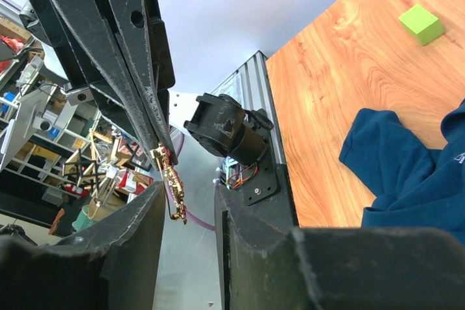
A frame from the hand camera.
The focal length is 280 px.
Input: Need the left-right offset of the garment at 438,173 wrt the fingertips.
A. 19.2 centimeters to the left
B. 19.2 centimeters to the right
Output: B. 19.2 centimeters to the right
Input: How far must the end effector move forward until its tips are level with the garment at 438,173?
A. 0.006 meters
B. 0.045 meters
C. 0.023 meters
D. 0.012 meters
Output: B. 0.045 meters
